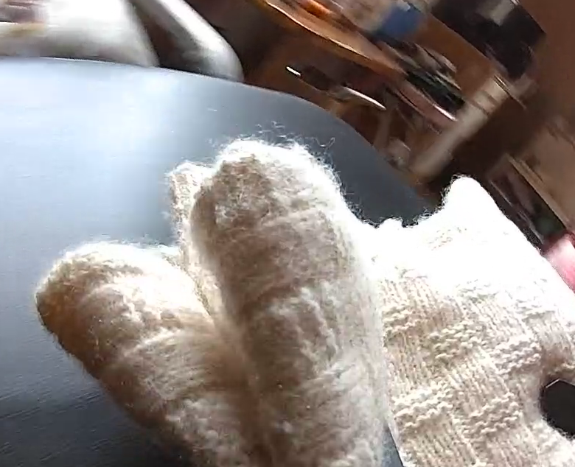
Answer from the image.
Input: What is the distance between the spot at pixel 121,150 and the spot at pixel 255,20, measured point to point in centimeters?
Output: 123.0 cm
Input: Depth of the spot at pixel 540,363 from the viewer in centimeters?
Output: 13.9 cm
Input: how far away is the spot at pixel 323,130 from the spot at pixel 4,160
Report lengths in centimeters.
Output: 41.5 cm
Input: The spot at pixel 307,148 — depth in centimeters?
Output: 51.7 cm
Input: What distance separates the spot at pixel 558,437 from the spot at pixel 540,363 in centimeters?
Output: 2.8 cm
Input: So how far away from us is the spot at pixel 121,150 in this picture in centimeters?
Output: 33.0 cm
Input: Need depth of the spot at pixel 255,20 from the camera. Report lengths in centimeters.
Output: 138.0 cm
